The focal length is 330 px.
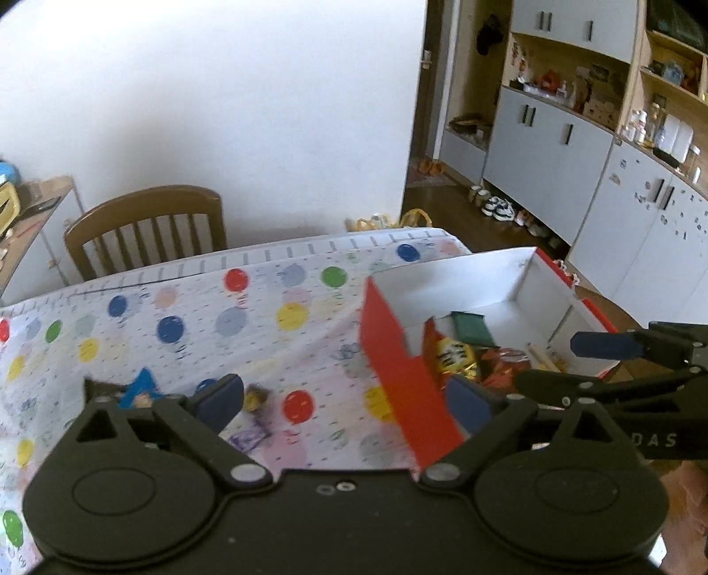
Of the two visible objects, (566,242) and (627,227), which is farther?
(566,242)

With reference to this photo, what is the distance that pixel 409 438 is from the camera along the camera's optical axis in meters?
0.316

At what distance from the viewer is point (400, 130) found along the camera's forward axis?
113.0cm

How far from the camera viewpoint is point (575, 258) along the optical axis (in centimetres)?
169.2

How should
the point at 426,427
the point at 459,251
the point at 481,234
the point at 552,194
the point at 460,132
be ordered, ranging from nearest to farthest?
the point at 426,427 < the point at 459,251 < the point at 552,194 < the point at 481,234 < the point at 460,132

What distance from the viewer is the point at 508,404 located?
0.091m

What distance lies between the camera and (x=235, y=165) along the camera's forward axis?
1023 mm

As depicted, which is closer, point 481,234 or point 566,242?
point 566,242

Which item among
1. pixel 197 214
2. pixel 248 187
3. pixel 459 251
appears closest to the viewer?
pixel 459 251

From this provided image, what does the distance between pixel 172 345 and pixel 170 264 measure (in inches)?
7.11

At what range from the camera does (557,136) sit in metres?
1.559

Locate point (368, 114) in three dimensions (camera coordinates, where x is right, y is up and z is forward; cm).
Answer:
(7.5, 67.2, 105.1)

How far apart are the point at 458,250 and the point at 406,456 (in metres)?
0.396

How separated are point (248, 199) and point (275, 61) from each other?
510 millimetres

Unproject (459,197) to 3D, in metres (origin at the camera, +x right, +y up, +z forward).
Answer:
(0.900, 0.839, 2.460)

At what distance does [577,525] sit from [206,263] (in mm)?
562

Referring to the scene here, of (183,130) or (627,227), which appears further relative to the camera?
(627,227)

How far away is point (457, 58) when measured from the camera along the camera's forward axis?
7.027 feet

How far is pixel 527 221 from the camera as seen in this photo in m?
2.107

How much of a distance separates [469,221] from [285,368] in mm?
2111

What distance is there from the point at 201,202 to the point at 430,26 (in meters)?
2.715

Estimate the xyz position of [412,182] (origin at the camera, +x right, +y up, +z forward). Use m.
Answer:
(0.531, 0.994, 2.582)

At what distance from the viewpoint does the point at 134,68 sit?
65.0 cm
